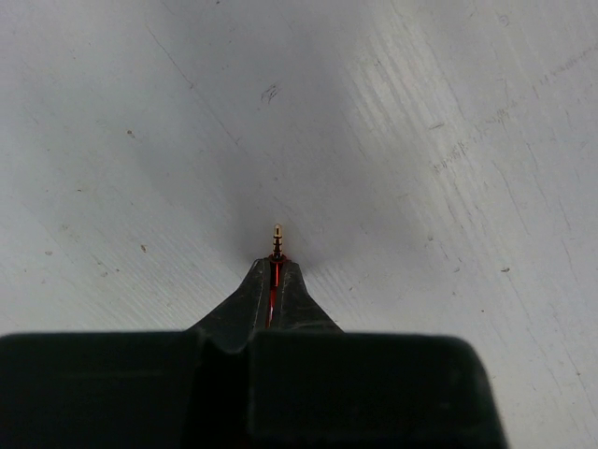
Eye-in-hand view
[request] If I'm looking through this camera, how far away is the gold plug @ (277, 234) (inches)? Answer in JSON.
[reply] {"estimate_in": 5.7}
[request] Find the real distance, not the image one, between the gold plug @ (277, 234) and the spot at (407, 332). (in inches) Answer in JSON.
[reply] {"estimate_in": 3.1}
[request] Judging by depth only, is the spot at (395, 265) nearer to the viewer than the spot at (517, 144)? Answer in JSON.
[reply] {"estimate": false}
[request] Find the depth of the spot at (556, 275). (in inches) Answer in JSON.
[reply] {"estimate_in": 5.7}
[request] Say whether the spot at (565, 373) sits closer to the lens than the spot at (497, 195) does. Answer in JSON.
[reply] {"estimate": false}
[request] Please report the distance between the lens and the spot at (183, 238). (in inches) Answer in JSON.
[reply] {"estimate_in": 5.8}
